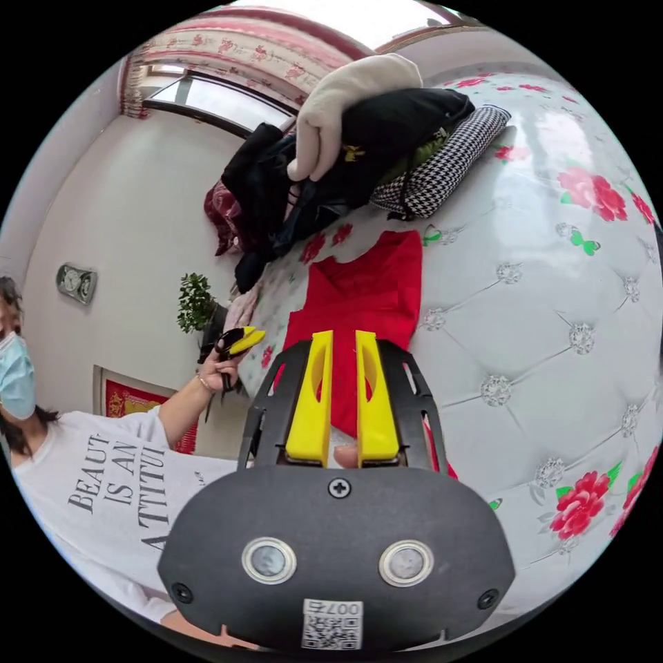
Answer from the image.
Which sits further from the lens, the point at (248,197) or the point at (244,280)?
The point at (244,280)

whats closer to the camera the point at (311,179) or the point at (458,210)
The point at (458,210)

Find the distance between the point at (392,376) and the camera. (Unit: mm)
Approx. 85 millimeters

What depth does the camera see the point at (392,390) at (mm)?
Approx. 79 millimeters

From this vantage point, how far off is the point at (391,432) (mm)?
Approx. 64 millimeters

